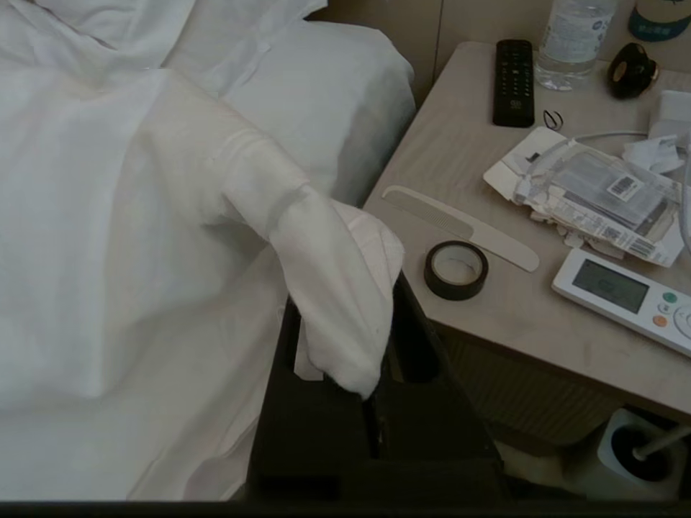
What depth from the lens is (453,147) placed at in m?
0.548

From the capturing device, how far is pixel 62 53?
0.431m

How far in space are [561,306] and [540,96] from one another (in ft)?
0.990

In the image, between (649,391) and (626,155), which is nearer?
(649,391)

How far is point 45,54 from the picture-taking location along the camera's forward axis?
43.7 centimetres

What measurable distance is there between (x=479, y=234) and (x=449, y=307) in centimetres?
9.1

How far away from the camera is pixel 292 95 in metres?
0.497

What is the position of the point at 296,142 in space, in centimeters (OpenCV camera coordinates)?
(-5.1, -11.8, 47.1)

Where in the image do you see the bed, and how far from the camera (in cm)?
(346,93), 52.4 cm

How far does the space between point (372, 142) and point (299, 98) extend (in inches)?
4.28

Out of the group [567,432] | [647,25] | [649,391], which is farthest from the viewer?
[567,432]

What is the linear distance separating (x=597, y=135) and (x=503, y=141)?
0.336 feet

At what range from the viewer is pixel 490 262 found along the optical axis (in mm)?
454

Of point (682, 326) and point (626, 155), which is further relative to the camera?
point (626, 155)

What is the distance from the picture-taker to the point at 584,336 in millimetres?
408

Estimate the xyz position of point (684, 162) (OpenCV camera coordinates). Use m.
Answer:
(0.353, -0.101, 0.510)

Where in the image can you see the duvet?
[29,215]

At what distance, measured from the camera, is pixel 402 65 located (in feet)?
1.973

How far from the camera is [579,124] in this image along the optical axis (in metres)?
0.562
